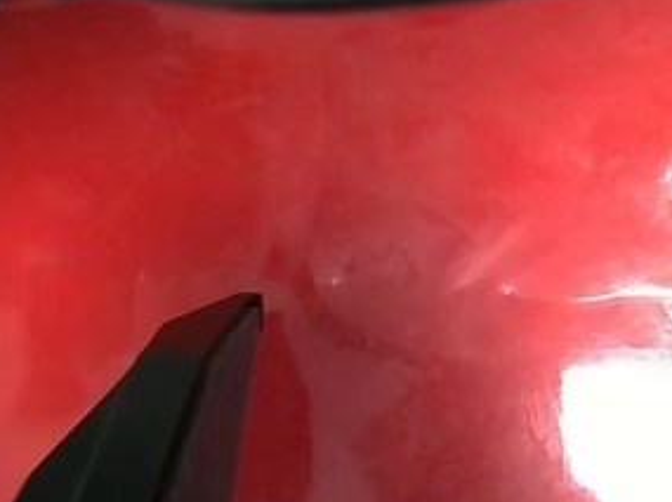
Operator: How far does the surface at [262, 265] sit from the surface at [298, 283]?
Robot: About 0.007 m, straight-line.
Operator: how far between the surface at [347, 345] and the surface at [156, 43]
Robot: Around 0.064 m.
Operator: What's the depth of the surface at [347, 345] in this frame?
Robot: I'd estimate 0.150 m.
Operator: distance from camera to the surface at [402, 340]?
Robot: The depth is 0.149 m.
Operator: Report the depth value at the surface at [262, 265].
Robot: The surface at [262, 265] sits about 0.157 m away.
